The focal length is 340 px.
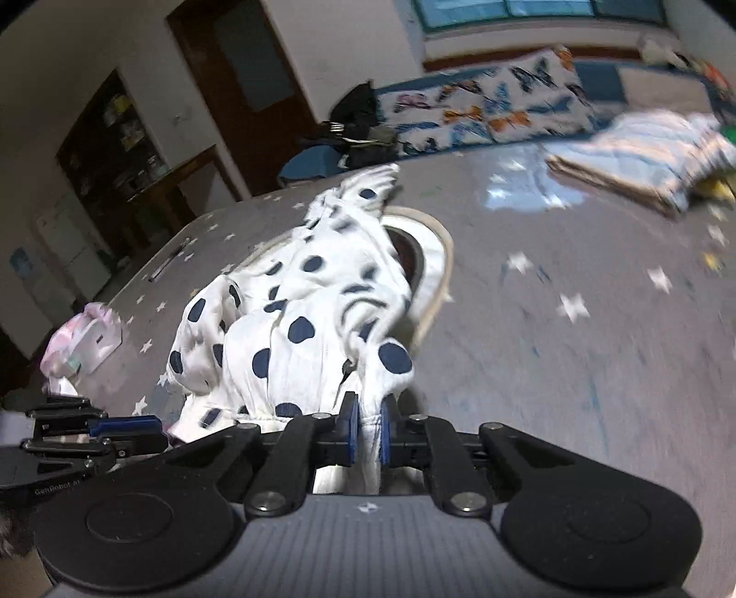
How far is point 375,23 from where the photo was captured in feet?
4.830

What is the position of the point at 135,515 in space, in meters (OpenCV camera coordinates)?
(-0.042, 0.036, 0.043)

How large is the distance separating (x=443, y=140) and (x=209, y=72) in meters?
2.054

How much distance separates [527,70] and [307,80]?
1.397 metres

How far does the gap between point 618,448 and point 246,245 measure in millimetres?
533

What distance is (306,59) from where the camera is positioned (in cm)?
174.4

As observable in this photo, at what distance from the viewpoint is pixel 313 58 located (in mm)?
1728

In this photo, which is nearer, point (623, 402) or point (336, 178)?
point (623, 402)

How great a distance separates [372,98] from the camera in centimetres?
168.6

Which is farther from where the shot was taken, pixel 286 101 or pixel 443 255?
pixel 286 101

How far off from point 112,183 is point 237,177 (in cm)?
213.6

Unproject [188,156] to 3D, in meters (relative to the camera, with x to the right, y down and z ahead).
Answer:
(-1.627, -1.464, 2.552)

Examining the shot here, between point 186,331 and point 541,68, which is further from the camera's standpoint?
point 541,68

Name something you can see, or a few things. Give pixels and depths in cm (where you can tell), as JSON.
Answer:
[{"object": "pink-white bag", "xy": [83, 340], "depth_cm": 38.2}, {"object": "garment", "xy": [294, 331]}]

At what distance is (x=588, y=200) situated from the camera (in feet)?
0.997

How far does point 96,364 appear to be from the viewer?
0.403 metres

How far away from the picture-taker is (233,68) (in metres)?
2.111

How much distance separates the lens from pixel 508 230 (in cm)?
31.0
